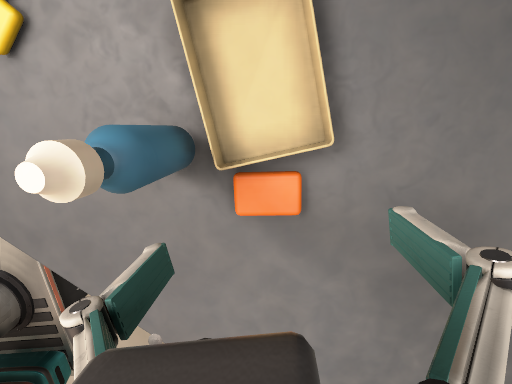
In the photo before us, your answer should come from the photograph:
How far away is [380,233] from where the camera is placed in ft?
1.164

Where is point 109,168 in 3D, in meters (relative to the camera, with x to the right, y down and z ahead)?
(-0.111, -0.018, 0.195)

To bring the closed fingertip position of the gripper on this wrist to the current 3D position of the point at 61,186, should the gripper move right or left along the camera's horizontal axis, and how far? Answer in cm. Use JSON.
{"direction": "left", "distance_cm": 12.9}

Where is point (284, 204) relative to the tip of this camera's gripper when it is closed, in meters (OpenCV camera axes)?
(0.026, -0.017, 0.167)

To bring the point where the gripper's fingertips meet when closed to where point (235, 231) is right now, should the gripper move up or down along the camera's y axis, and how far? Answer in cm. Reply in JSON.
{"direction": "down", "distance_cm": 2.4}

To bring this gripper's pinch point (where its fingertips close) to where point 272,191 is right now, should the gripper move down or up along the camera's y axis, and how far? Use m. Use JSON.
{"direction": "up", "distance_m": 0.034}

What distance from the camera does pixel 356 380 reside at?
0.418 m

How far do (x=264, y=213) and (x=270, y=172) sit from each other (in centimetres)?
5.5

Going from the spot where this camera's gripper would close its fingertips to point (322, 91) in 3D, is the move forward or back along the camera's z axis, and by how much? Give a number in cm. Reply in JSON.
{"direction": "forward", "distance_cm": 11.3}

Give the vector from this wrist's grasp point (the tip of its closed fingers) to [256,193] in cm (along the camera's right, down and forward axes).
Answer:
(-1.1, -3.1, 16.7)

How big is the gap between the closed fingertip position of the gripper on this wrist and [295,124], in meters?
0.200

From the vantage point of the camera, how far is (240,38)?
1.005ft

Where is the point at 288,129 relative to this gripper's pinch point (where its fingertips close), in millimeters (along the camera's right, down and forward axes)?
(30, -113, 158)

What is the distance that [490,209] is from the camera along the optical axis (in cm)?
33.6

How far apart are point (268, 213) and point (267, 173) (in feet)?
0.176

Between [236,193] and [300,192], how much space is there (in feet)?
0.275

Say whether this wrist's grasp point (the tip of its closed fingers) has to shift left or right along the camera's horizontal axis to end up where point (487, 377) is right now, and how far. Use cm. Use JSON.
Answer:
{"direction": "right", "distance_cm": 4.6}

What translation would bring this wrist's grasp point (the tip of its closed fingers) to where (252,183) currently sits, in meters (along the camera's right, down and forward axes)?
(-0.016, -0.044, 0.164)

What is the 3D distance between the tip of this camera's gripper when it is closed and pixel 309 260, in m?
0.224

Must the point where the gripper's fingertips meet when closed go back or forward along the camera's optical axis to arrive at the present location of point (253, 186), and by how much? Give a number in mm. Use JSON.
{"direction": "forward", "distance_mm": 165}
